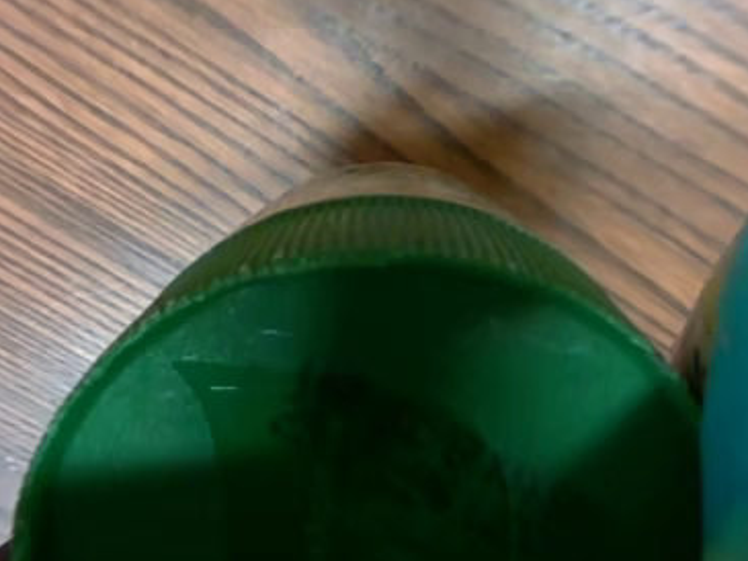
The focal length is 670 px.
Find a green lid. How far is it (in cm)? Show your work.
Location: (371, 443)
Edges: (58, 414), (693, 414)
Size in pixels = 693 − 58 = 635 px
True size ≈ 6.6 cm
Depth = focal length × true size / size in pixels = 670 × 6.6 / 635 = 7.0 cm
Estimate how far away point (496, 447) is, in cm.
7.1
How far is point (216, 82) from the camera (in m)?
0.158
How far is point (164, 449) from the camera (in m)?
0.067
